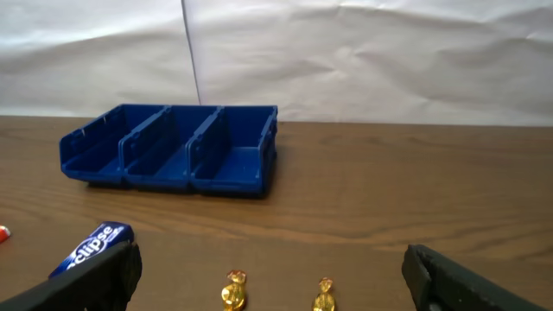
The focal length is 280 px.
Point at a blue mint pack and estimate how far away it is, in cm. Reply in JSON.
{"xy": [114, 232], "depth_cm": 31.4}
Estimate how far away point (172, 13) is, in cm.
53.5
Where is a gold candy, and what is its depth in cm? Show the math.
Pixel: (233, 294)
Edges: (222, 290), (244, 290)
Size in the image = 244 - 222 = 22 px
Real size ≈ 2.1 cm
Distance = focal length · real size / size in the image = 280 · 2.1 / 22 = 26.7 cm
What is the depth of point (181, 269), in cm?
29.7
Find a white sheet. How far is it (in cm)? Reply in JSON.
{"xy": [95, 53], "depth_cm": 60.4}
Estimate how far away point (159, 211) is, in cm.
37.9
